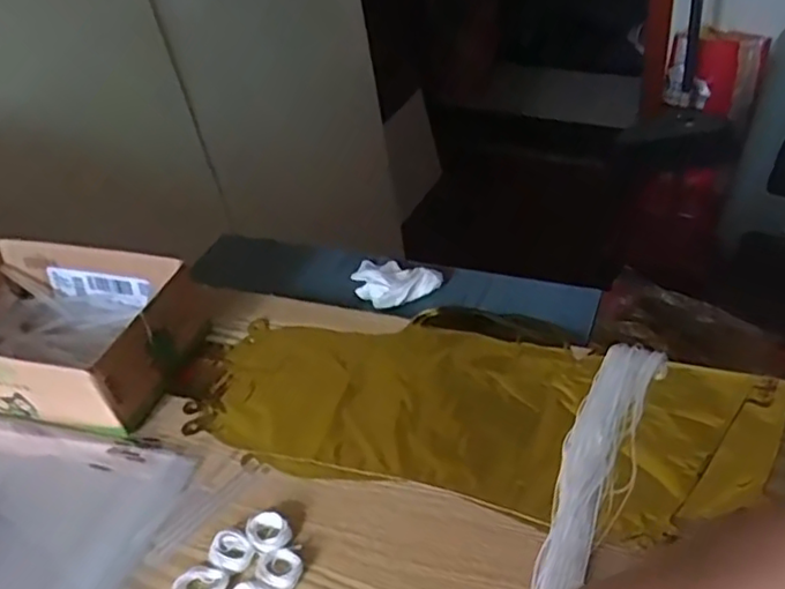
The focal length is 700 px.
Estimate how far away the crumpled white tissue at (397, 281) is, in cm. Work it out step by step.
Edge pixels: (350, 278), (443, 281)
Real size ≈ 8.5 cm
Apparent size = √((443 − 350)² + (281 − 278)²) = 93 px
Depth = focal length × real size / apparent size = 700 × 8.5 / 93 = 64.0 cm
